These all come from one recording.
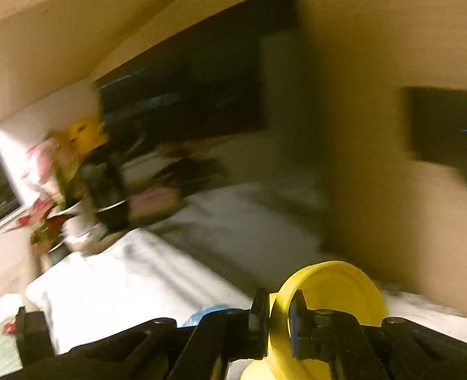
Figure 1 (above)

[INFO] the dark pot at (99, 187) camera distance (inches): 40
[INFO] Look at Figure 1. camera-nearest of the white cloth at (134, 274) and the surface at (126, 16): surface at (126, 16)
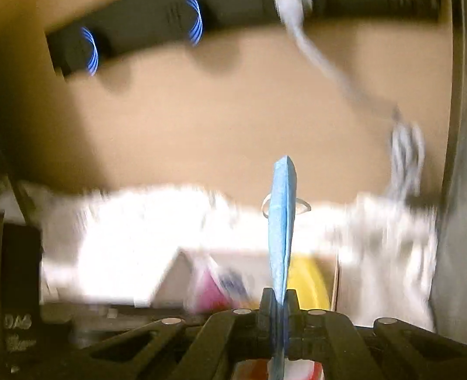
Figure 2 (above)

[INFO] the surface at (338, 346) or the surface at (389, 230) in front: surface at (338, 346)
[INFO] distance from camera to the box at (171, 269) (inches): 14
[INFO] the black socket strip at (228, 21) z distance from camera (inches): 13
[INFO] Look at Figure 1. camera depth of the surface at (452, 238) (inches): 12
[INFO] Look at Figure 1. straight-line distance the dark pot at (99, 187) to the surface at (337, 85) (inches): 34
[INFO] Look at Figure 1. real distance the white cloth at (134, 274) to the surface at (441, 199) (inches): 27
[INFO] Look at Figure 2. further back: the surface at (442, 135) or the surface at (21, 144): surface at (21, 144)
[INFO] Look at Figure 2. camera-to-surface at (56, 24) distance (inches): 16
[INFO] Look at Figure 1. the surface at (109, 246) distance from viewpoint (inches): 40
